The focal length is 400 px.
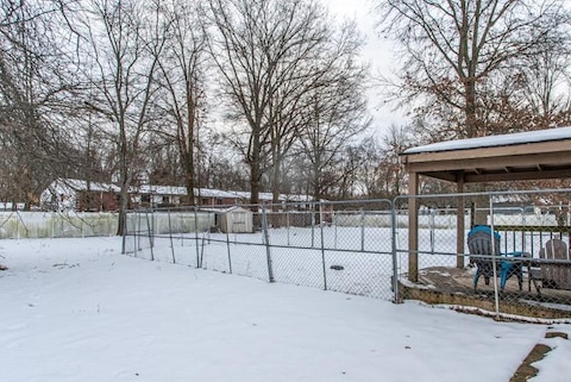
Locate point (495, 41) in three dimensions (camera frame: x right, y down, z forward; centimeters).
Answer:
(671, -477, 1234)

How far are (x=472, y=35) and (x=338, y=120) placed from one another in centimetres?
1076

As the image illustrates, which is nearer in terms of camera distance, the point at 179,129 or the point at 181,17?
the point at 181,17

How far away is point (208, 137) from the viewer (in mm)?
23263

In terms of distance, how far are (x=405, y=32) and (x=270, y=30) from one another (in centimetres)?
833

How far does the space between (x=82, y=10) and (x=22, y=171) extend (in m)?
2.96

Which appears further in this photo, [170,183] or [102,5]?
[170,183]

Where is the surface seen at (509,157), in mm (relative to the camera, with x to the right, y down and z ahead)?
(3145, -464, 5337)

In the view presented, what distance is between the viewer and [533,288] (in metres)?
5.29

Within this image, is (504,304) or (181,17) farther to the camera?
(181,17)

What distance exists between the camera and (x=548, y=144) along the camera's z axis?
484 centimetres

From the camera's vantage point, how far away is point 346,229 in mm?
15964

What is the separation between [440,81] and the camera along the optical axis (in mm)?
12701

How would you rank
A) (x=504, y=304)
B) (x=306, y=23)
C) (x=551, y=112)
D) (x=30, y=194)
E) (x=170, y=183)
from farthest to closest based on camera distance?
(x=170, y=183) → (x=306, y=23) → (x=551, y=112) → (x=30, y=194) → (x=504, y=304)

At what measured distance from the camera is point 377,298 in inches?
221

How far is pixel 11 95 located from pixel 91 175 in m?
2.08

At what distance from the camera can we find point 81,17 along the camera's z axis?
6291 mm

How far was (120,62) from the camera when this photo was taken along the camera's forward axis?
18.1 metres

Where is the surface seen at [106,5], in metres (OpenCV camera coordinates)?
(-2.69, -2.80, 6.39)

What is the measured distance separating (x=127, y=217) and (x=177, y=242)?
2.24 m

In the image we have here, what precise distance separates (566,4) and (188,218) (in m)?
17.0

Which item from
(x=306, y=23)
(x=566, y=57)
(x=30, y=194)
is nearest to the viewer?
(x=30, y=194)

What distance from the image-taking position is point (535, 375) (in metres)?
2.72
